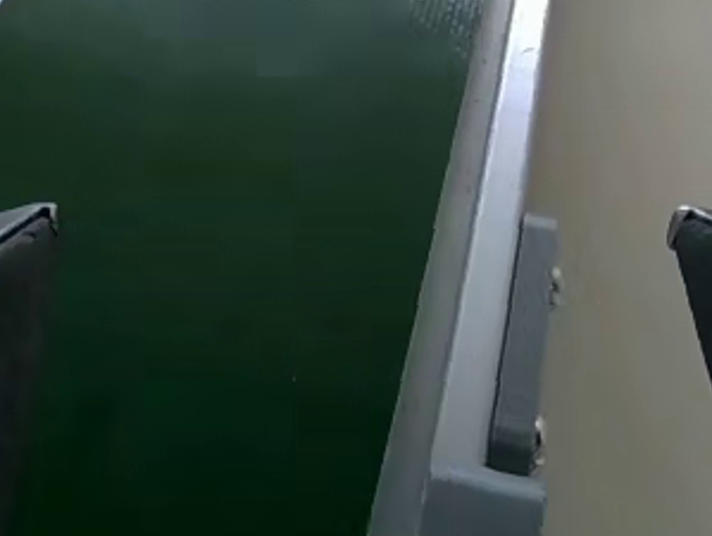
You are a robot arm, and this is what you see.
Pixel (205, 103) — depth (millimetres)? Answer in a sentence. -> The z-distance from the camera to pixel (205, 103) is 143 millimetres.
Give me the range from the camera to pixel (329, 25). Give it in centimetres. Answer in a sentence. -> Pixel (329, 25) lies at roughly 15.0 centimetres from the camera.
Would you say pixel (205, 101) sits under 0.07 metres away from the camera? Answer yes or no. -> no
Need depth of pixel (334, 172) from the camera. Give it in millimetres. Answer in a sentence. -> Seen from the camera, pixel (334, 172) lies at a depth of 136 millimetres.
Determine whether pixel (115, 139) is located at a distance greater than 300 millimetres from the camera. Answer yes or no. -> no
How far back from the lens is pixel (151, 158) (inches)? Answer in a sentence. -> The estimated depth of pixel (151, 158) from the camera is 5.5 inches.
